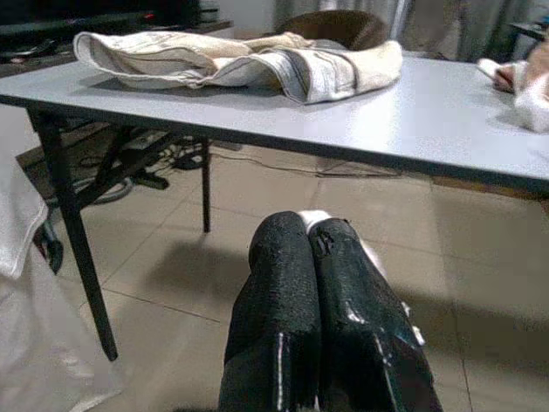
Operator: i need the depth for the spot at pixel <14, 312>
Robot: 53.9cm
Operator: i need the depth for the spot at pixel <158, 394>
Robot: 85.7cm
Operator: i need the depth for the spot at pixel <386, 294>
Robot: 6.6cm
